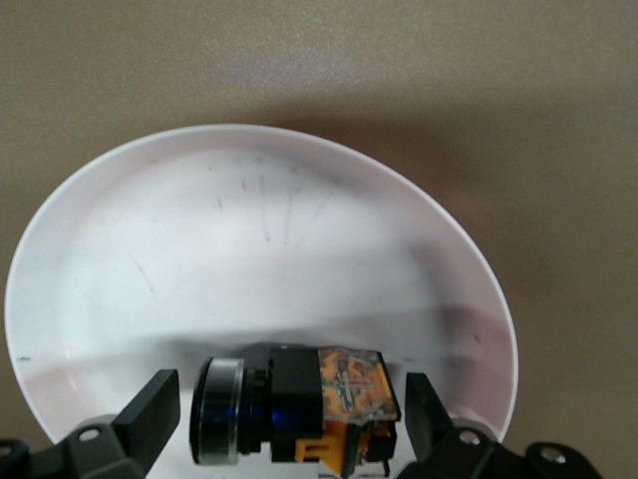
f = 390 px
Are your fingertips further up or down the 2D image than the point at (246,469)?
up
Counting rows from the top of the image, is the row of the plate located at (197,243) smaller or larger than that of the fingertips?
smaller
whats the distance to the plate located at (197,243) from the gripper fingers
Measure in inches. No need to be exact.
3 inches
